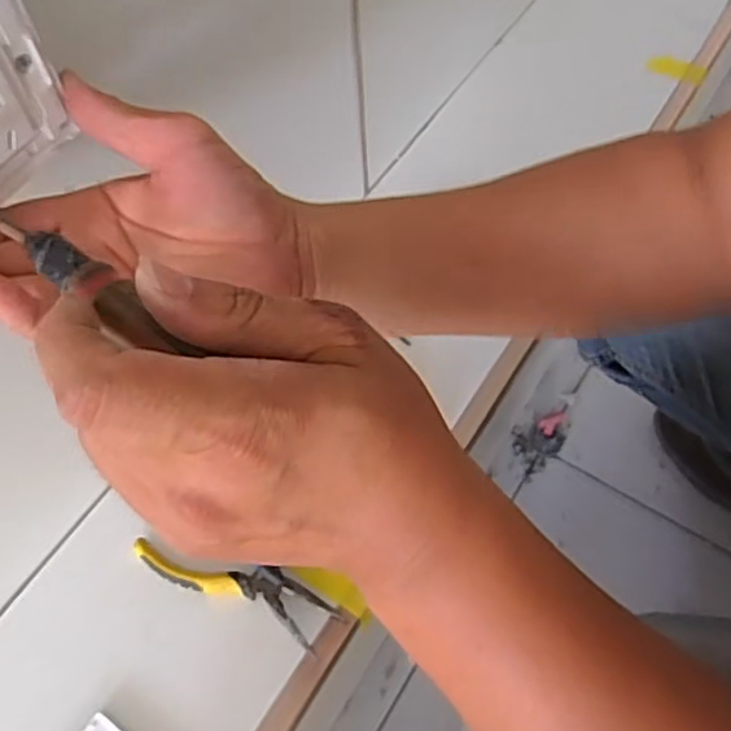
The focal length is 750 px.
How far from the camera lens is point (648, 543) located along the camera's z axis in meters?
0.719

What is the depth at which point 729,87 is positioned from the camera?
999 mm

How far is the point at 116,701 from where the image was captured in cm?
51.7

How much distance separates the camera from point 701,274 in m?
0.356

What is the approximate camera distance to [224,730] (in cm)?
51.1

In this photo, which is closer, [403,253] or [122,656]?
[403,253]

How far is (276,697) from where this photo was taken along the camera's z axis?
0.517m

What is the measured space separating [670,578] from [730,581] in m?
0.056

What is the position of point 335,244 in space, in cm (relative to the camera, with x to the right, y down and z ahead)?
(-1.4, -5.7, 34.6)

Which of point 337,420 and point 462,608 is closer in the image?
point 337,420

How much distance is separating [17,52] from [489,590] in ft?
0.884

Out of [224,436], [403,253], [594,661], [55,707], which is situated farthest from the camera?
[55,707]

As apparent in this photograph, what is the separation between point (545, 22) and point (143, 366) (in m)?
0.774

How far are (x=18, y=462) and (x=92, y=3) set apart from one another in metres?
0.342

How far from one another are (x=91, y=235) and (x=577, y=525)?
0.551 meters

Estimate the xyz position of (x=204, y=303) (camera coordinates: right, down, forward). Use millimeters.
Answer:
(-47, -19, 220)

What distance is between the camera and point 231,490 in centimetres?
21.6

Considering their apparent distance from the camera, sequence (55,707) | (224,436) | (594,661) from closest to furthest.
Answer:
(224,436)
(594,661)
(55,707)

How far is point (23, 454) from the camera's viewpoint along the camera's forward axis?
56.8cm

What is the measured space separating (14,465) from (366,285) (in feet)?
1.184

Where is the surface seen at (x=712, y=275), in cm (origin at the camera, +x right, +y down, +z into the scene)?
(16.3, -4.3, 35.7)

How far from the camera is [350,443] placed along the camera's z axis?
0.739 ft
